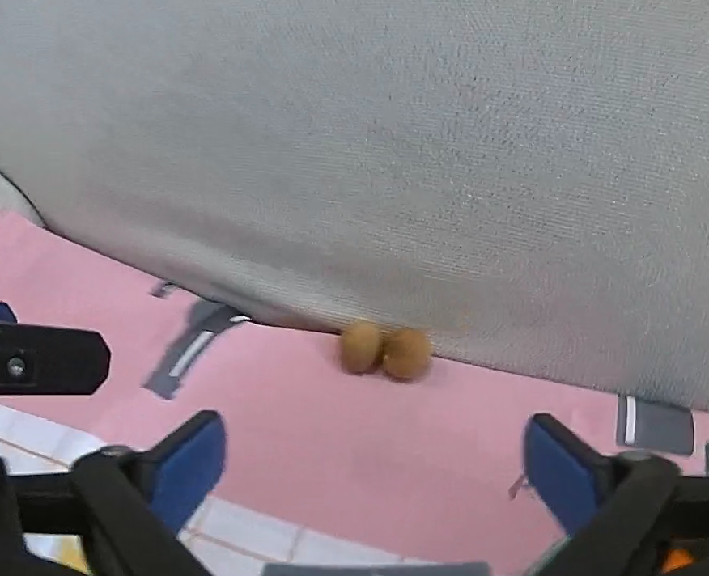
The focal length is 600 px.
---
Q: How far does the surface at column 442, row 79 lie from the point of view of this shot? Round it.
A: 11 inches
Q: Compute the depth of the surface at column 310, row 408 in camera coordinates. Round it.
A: 13 inches
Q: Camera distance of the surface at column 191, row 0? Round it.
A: 12 inches
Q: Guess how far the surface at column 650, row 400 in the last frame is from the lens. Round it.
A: 12 inches
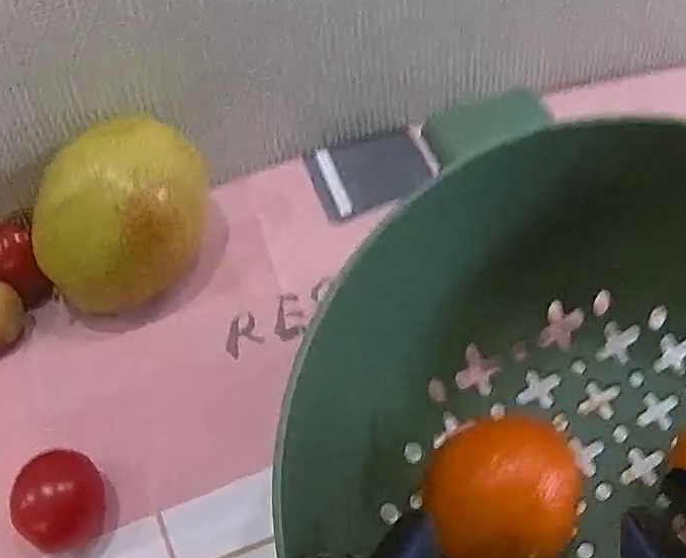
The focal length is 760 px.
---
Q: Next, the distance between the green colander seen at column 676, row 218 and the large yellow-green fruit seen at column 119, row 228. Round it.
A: 7 inches
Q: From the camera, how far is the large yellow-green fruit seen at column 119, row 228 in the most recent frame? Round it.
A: 9 inches
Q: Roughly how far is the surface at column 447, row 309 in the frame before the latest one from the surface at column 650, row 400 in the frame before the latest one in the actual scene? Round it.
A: 5 inches
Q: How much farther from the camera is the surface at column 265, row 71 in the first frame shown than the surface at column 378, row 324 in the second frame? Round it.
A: 5 inches
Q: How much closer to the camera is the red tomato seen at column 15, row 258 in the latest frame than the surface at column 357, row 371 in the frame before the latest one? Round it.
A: 3 inches
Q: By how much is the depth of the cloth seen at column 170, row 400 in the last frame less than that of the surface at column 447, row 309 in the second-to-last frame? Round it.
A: 3 inches
